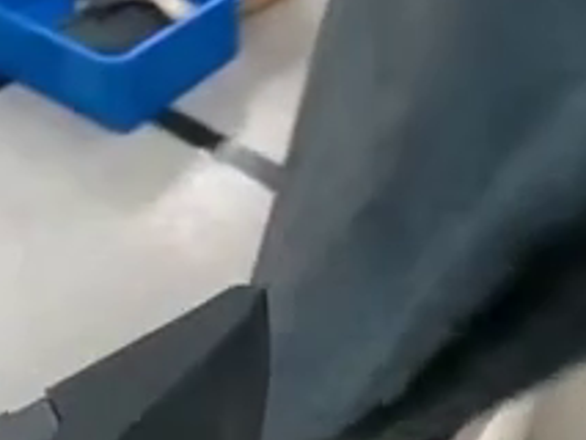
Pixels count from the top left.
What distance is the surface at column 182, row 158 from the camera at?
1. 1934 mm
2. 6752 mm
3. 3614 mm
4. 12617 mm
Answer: 1. 1934 mm
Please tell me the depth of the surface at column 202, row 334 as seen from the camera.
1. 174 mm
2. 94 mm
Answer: 2. 94 mm
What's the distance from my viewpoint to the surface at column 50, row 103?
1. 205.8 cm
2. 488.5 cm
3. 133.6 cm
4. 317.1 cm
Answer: 1. 205.8 cm
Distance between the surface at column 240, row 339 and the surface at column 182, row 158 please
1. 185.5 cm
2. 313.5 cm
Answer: 1. 185.5 cm
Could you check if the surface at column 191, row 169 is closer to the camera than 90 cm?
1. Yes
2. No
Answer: 2. No
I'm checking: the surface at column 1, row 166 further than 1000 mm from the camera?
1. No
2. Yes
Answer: 2. Yes
